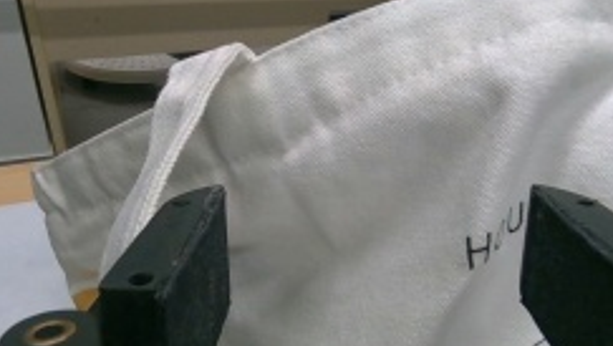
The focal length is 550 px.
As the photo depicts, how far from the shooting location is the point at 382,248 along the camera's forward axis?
164 millimetres

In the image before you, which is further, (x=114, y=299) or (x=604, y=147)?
(x=604, y=147)

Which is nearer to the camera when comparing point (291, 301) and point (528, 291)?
point (528, 291)

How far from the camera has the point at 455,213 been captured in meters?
0.154

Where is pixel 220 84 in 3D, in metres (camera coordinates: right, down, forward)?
(-0.026, -0.027, 0.169)

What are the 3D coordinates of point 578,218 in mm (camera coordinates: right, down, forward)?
(44, 7, 86)

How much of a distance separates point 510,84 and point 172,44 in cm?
144.7

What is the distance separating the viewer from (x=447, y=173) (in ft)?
0.508

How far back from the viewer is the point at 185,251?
0.269ft

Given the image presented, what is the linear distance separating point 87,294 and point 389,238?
0.165m

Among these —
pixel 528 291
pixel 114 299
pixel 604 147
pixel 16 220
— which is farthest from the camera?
pixel 16 220

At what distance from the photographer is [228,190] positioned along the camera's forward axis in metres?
0.182

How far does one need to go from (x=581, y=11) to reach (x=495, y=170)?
5.4 cm

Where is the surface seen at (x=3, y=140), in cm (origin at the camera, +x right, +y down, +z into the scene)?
(-76.5, -8.2, 140.5)

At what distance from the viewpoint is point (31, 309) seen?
35.2 centimetres

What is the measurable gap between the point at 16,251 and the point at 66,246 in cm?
19.7

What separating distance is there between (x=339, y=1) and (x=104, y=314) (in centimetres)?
162.7

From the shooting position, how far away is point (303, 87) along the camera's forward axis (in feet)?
0.542

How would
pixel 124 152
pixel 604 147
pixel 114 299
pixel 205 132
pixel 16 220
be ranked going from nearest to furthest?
pixel 114 299
pixel 604 147
pixel 205 132
pixel 124 152
pixel 16 220

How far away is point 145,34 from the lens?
4.773 feet

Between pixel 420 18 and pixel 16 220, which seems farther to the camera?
pixel 16 220

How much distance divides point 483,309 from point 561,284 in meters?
0.074

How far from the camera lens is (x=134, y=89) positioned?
198.0cm
